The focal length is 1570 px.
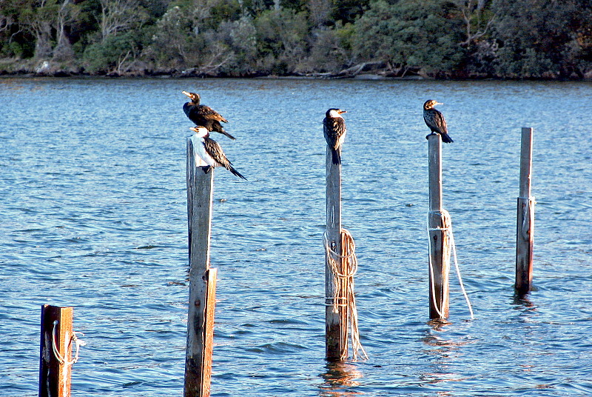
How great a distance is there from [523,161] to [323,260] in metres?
5.55

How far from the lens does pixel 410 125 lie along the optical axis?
78812mm

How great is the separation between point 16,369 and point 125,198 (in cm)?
2125

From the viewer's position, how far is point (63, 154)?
54.3m

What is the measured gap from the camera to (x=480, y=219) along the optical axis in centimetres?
3341

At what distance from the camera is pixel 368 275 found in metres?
24.6

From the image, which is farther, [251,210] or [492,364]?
[251,210]

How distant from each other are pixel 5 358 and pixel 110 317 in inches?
123

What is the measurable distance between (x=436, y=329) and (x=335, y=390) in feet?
12.4

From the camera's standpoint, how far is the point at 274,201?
1481 inches

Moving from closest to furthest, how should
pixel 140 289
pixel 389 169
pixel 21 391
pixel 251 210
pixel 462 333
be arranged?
pixel 21 391, pixel 462 333, pixel 140 289, pixel 251 210, pixel 389 169

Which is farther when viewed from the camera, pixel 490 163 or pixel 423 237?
pixel 490 163

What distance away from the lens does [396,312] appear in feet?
69.1

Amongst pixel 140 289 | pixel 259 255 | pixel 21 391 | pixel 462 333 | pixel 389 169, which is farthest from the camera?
pixel 389 169

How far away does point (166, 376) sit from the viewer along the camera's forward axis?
54.0ft

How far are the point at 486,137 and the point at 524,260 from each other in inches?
1810

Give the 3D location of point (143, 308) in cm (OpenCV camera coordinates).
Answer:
(-206, 148, 2114)

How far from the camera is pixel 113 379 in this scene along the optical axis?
53.8ft

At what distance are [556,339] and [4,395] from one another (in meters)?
6.85

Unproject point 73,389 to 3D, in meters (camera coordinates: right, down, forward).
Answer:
(-2.26, 1.94, 15.92)

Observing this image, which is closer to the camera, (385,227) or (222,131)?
(222,131)

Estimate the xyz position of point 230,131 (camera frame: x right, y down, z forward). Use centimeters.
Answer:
(-314, -321, 7506)

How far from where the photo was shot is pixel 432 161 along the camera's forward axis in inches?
731
